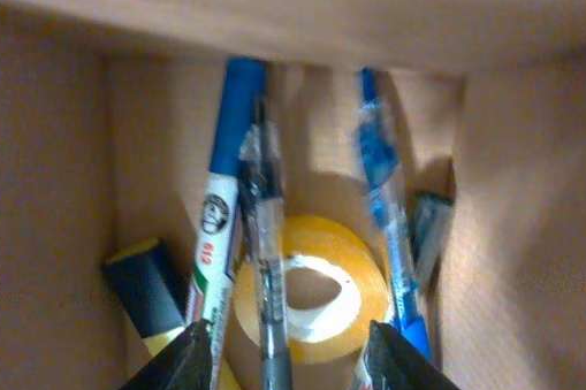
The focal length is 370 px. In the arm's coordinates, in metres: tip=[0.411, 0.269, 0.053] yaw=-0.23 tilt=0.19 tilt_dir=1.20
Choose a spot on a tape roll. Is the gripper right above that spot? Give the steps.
Tape roll: pixel (322, 249)
Going straight down, the gripper lands at: (289, 280)
Offset right in the picture ≈ 0.012 m
Offset up in the picture ≈ 0.009 m
Picture right, in the arm's axes = (cos(yaw), sin(yaw)) = (cos(-0.23), sin(-0.23)) = (0.974, -0.228)
Picture up, in the arm's axes = (-sin(yaw), cos(yaw)) = (0.228, 0.974)
Move = offset right × picture right + offset up × picture up = 0.012 × (0.974, -0.228) + 0.009 × (0.228, 0.974) = (0.014, 0.006) m
New position = tip + move = (0.411, 0.269) + (0.014, 0.006) = (0.425, 0.275) m
Length of the move = √(0.014² + 0.006²) = 0.015 m
Lined up (within 0.02 m)? 0.015 < 0.02, so yes
